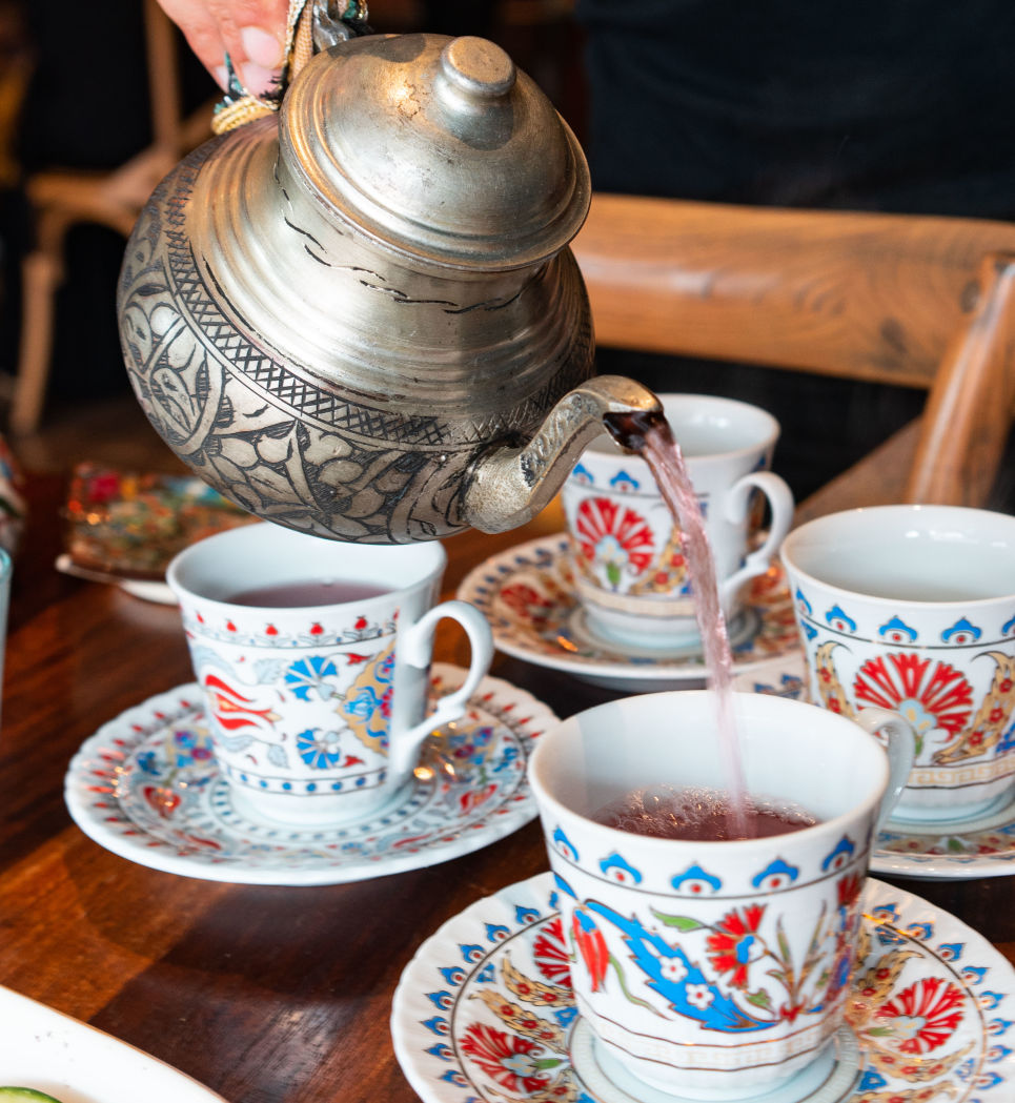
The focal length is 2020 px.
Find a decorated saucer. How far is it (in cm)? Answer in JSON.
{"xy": [223, 842], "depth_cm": 59.9}
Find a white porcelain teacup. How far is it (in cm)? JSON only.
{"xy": [714, 905], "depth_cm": 45.6}
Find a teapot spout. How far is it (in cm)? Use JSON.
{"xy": [549, 452], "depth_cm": 50.6}
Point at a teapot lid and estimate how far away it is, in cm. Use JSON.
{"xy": [435, 149], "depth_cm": 49.2}
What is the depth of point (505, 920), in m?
0.533
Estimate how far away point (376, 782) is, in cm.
61.6
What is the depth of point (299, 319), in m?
0.513
